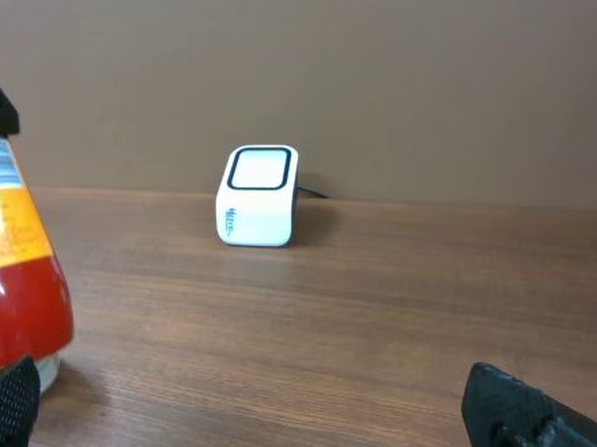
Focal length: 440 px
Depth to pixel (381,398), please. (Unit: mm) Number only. 321
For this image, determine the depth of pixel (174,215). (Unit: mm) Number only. 608
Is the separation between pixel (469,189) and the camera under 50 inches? yes
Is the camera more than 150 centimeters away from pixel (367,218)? no
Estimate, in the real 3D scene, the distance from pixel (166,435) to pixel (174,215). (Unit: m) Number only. 0.364
